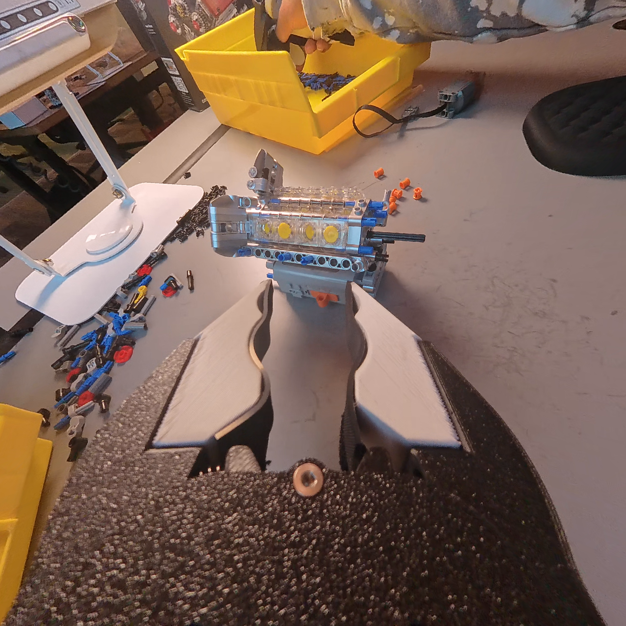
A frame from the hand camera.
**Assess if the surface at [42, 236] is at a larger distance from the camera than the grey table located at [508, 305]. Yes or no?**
yes

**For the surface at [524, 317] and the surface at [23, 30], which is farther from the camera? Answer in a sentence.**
The more distant is the surface at [23, 30].

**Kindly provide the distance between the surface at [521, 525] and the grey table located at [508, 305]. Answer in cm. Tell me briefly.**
roughly 16.3 cm

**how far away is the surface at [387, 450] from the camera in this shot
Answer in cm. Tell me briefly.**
Looks like 6.6 cm.

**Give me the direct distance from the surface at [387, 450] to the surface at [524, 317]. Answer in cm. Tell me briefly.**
About 16.0 cm apart.

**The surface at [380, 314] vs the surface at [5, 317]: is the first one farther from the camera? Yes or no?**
no

